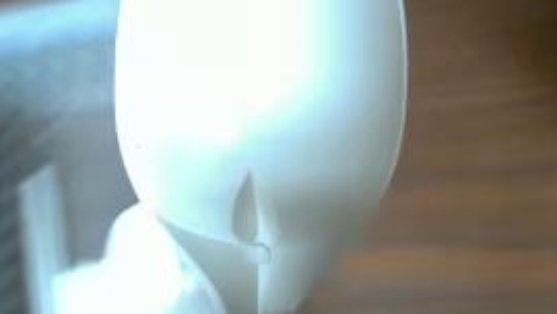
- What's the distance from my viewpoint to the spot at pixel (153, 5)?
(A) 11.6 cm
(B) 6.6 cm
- (A)
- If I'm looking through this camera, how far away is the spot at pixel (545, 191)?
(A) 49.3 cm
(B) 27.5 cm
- (B)
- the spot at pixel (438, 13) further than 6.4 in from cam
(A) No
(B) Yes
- (B)
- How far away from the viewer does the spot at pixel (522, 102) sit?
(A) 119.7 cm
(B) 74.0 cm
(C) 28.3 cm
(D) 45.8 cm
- (C)
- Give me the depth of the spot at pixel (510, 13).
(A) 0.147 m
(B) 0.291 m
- (B)
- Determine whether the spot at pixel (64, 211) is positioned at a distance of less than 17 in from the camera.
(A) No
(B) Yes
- (B)
